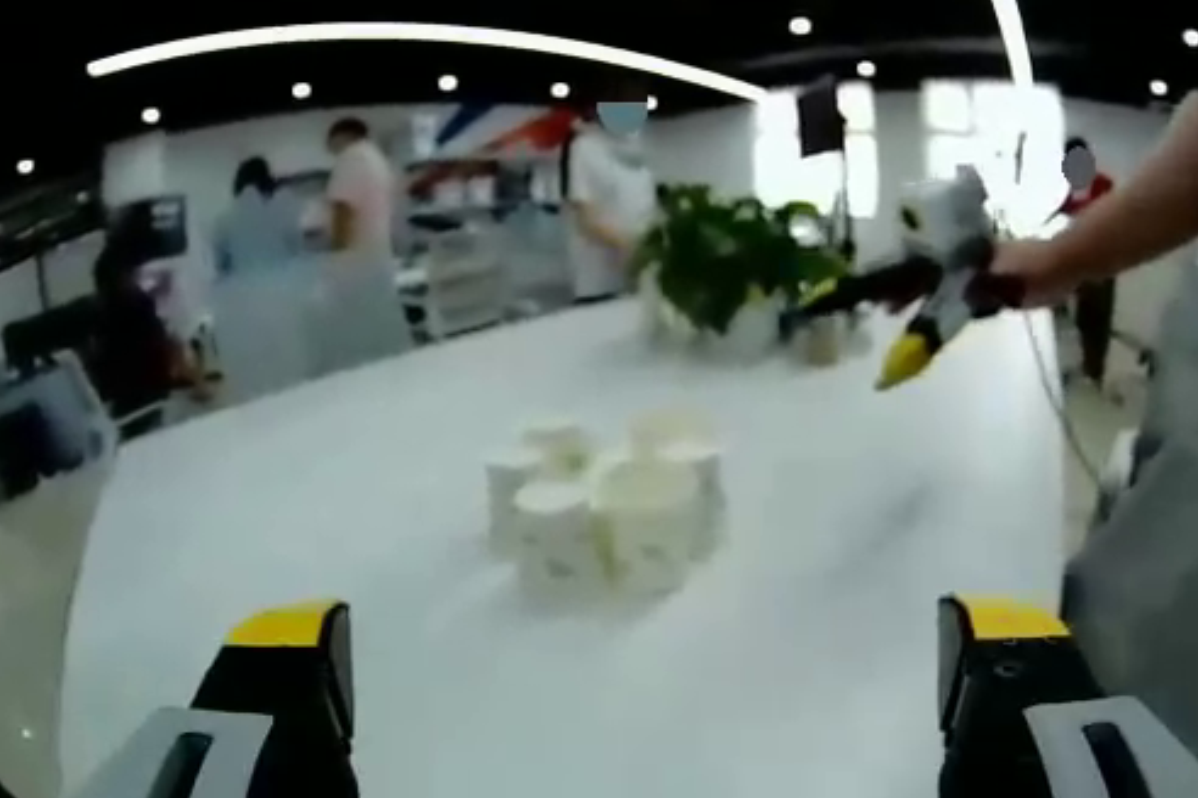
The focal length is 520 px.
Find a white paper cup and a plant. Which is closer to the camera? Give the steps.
White paper cup: pixel (553, 521), depth ≈ 34.5 cm
Plant: pixel (721, 254), depth ≈ 80.3 cm
Depths: 34.5 < 80.3
Closer to the camera: white paper cup
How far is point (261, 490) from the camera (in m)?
0.530
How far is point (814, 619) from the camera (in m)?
0.332
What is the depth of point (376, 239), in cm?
217.1
